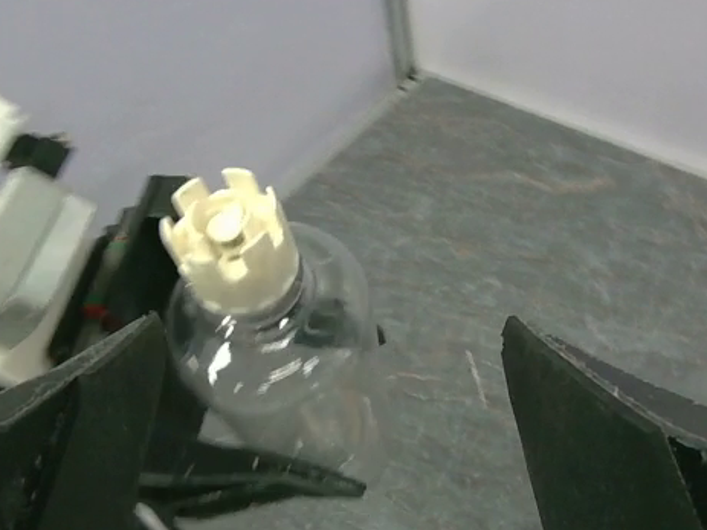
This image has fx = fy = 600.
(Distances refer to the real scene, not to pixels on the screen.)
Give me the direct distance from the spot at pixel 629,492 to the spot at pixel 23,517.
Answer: Best guess: 8.6cm.
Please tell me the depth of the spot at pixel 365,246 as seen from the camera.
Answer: That's 77.6cm.
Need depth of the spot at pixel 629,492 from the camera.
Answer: It's about 8.7cm away.
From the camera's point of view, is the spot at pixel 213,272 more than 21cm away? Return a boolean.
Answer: false
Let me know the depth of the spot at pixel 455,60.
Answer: Looks like 94.0cm.
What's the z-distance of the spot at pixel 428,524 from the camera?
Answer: The depth is 55.7cm.
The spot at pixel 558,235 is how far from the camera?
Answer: I'd say 73.1cm.
